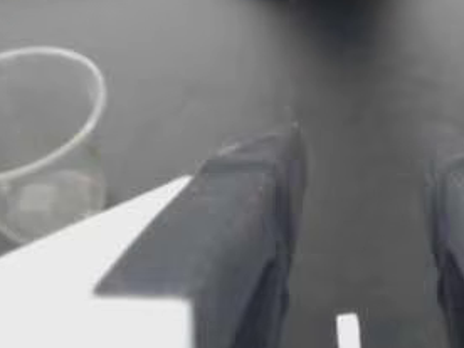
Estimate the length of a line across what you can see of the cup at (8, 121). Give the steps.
Physical size ≈ 9.6 cm
Edge pixels: (8, 51), (8, 237)
Size in the image = 237 − 51 = 186 px
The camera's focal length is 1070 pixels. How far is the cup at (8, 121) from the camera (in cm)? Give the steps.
Depth = focal length × physical size ÷ size in the image = 1070 × 9.6 ÷ 186 = 55.2 cm
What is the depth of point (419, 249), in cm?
52.2
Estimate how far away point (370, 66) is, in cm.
62.1
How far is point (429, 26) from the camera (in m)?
0.642
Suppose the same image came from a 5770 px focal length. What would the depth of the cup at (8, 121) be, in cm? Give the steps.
Depth = focal length × physical size ÷ size in the image = 5770 × 9.6 ÷ 186 = 297.8 cm
